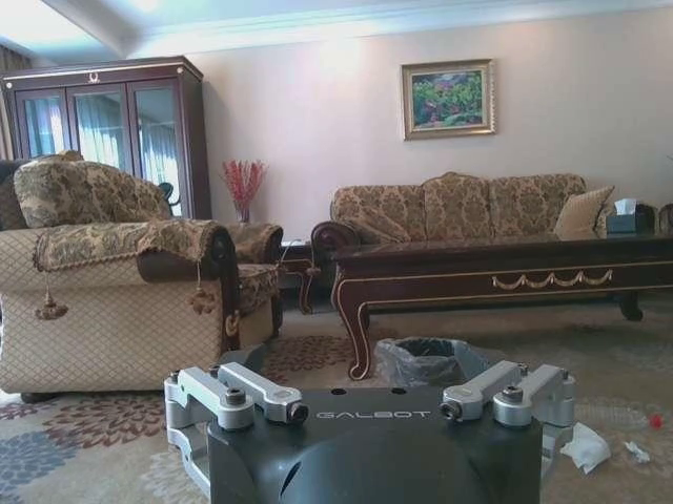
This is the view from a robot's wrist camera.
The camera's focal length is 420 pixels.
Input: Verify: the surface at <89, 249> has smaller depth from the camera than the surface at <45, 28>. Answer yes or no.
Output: yes
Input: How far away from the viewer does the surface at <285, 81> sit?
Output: 3.63m, roughly.
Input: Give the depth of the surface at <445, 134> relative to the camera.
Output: It's 3.57m away.
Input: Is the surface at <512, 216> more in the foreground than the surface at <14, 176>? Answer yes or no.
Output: no
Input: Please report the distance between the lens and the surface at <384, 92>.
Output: Its depth is about 3.59m.
